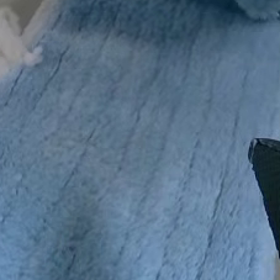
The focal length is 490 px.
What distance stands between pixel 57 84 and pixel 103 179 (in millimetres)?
41

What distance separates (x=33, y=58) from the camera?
0.175 metres

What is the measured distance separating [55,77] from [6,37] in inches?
1.07

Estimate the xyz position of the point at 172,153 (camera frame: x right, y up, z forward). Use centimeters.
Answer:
(1.0, -0.4, 16.2)

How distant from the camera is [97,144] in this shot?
0.515ft

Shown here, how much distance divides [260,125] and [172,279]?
0.070m

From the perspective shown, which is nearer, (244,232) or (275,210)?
(275,210)

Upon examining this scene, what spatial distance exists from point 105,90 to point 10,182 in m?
0.051

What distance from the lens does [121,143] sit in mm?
160

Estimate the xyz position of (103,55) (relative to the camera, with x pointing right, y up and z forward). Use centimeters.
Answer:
(-1.4, 3.2, 18.3)

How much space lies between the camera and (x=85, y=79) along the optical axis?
0.174m

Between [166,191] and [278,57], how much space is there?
86 mm

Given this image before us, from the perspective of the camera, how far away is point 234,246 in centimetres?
14.7

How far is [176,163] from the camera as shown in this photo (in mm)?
160

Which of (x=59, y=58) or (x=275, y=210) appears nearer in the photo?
(x=275, y=210)

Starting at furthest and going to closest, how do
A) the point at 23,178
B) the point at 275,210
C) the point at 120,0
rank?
the point at 120,0, the point at 23,178, the point at 275,210

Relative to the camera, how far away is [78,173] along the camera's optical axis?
5.85 inches

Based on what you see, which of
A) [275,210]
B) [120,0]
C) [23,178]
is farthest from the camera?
[120,0]

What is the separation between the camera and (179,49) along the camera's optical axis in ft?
0.631

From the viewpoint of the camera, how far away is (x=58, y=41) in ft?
0.602

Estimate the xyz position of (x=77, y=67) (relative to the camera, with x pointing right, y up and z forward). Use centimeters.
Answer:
(-2.3, 2.7, 17.7)

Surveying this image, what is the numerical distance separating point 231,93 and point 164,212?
0.195 ft
